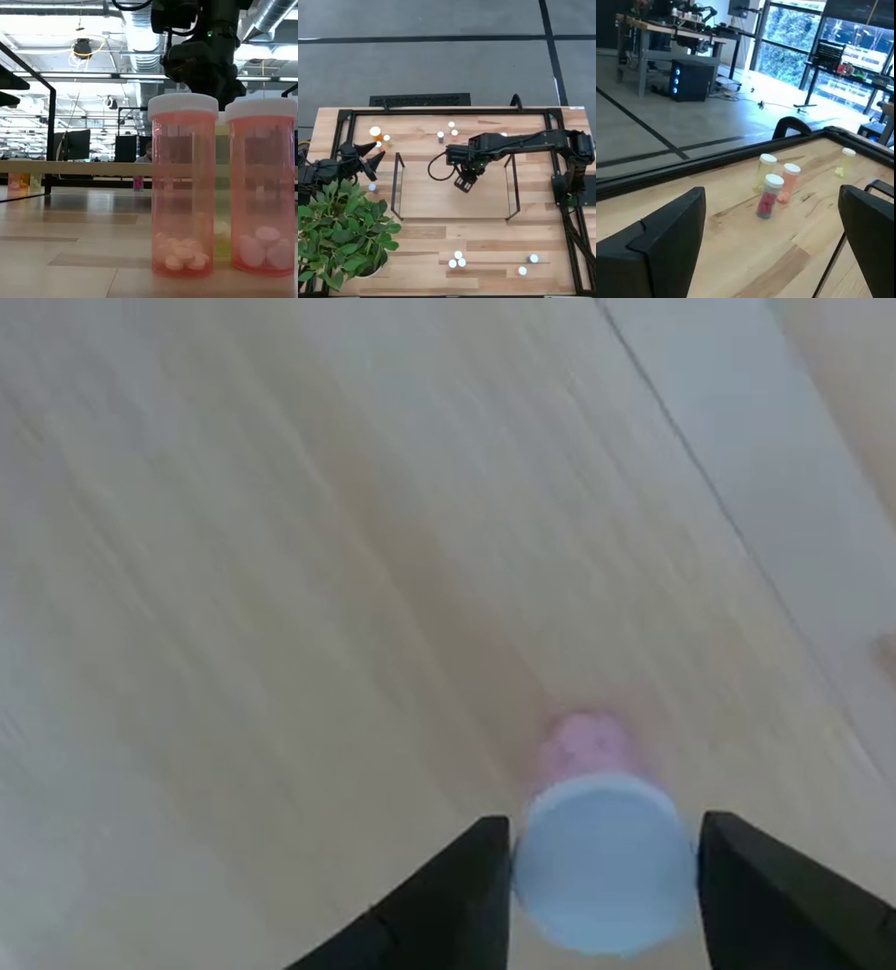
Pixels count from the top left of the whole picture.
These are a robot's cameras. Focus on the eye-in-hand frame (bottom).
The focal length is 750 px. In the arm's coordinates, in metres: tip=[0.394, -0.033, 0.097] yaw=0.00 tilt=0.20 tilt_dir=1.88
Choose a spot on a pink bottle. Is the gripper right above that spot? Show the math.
Pink bottle: pixel (596, 854)
Going straight down, the gripper lands at: (604, 846)
Gap right in the picture ≈ -0.001 m
Gap up in the picture ≈ 0.001 m
Picture right, in the arm's axes = (cos(yaw), sin(yaw)) = (cos(0.00), sin(0.00)) = (1.000, 0.000)
Picture up, in the arm's axes = (-sin(yaw), cos(yaw)) = (0.000, 1.000)
Move = gap right × picture right + gap up × picture up = -0.001 × (1.000, 0.000) + 0.001 × (0.000, 1.000) = (-0.001, 0.001) m
Target = tip + move = (0.394, -0.033) + (-0.001, 0.001) = (0.393, -0.032) m
Distance to move = √((-0.001)² + 0.001²) = 0.001 m
Lined up (within 0.02 m)? 0.001 < 0.02, so yes
